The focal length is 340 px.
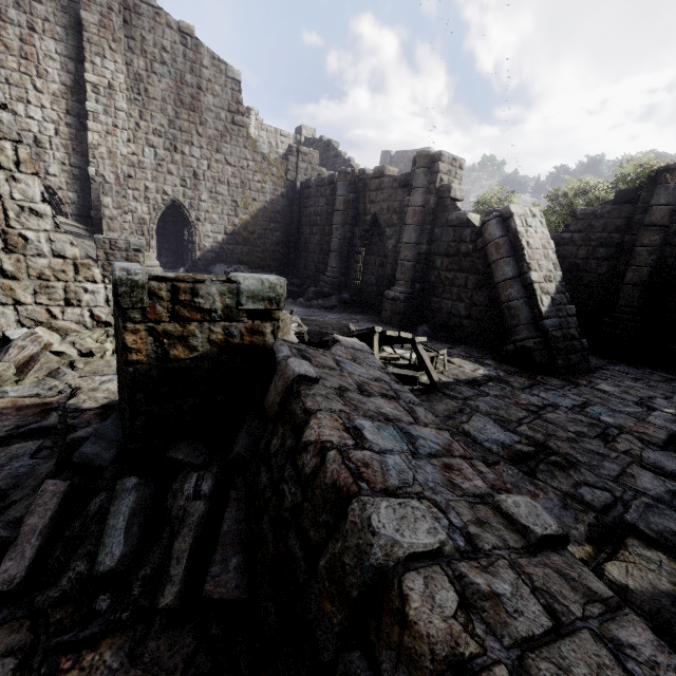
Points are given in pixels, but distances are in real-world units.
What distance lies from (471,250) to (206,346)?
32.2 feet

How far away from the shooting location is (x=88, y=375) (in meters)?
5.62

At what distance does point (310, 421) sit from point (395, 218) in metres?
12.5

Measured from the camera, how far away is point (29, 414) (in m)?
4.30

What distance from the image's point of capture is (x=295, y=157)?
18.6 meters

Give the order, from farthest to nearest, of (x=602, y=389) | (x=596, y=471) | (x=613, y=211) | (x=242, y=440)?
1. (x=613, y=211)
2. (x=602, y=389)
3. (x=596, y=471)
4. (x=242, y=440)

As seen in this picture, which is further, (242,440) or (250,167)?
(250,167)

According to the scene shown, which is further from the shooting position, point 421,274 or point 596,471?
point 421,274

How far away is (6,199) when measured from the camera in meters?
5.96

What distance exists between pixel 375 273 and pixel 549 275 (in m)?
6.95

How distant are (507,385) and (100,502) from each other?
286 inches

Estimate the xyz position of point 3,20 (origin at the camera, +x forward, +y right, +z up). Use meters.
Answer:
(11.69, -11.56, 10.98)

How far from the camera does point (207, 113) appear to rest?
52.0 ft

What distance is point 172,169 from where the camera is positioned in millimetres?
15625

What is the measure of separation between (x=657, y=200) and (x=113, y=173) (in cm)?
1966

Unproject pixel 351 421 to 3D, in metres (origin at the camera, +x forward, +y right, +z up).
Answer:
(2.14, 0.08, -0.53)

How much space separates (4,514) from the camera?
8.86ft

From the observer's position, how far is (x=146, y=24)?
13.8 m

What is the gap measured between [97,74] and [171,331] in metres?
16.5

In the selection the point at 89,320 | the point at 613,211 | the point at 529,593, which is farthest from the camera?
the point at 613,211

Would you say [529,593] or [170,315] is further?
[170,315]

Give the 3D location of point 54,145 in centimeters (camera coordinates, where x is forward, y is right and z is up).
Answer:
(1323, -1110, 754)

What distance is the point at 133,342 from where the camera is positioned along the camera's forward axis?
2.61 m
